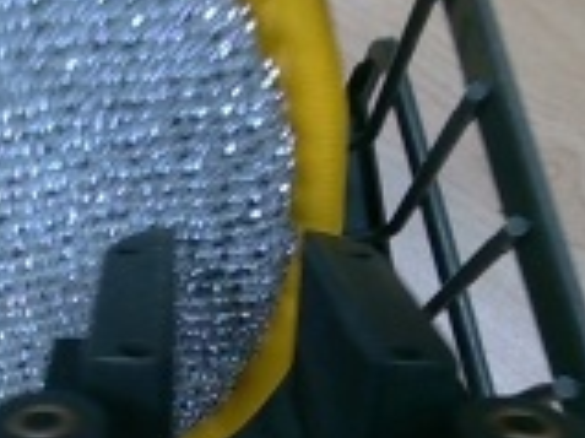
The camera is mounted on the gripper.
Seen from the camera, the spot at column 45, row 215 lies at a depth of 4.4 inches.
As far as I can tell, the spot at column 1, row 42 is 4.4 inches from the camera.
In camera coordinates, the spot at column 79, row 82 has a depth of 4.6 inches.
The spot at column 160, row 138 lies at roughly 4.2 inches from the camera.
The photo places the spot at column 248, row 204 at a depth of 4.4 inches.
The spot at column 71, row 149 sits 4.6 inches from the camera.
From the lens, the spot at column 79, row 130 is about 4.7 inches away.
